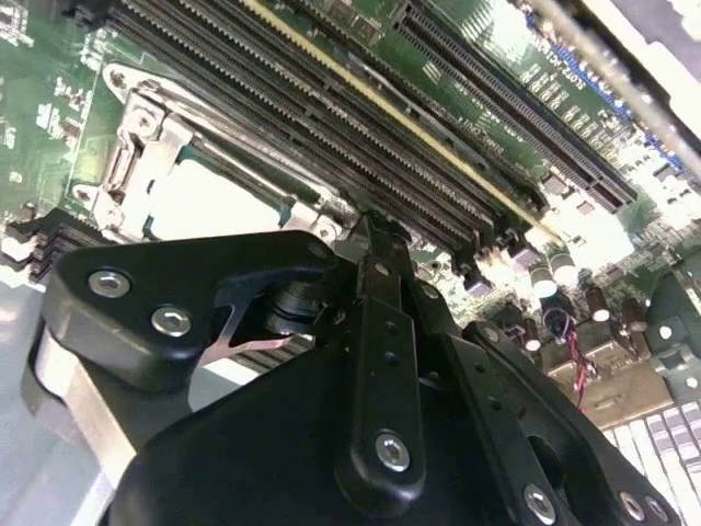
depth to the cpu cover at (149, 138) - 14.3 centimetres.
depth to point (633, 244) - 15.2 centimetres.
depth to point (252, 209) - 15.4 centimetres.
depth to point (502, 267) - 14.4 centimetres.
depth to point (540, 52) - 11.5 centimetres.
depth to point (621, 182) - 12.9 centimetres.
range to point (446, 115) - 13.0 centimetres.
